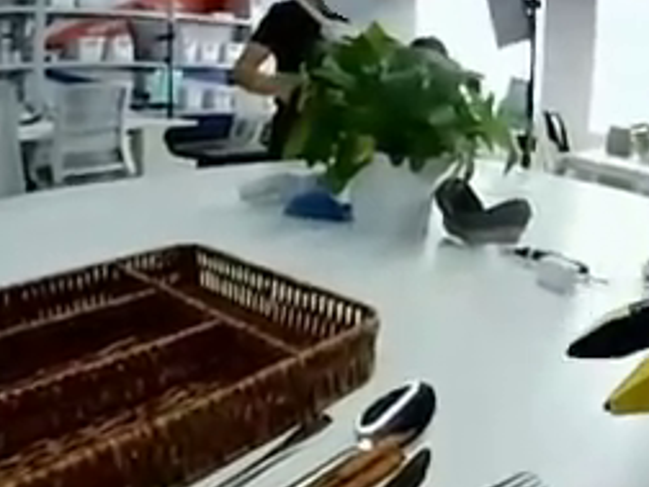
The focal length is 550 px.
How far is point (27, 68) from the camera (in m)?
3.75
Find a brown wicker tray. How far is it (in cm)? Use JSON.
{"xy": [42, 405], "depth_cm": 29.8}
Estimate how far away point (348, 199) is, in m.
0.86
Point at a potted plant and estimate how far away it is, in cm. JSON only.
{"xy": [390, 114], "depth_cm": 71.9}
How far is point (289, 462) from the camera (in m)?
0.31
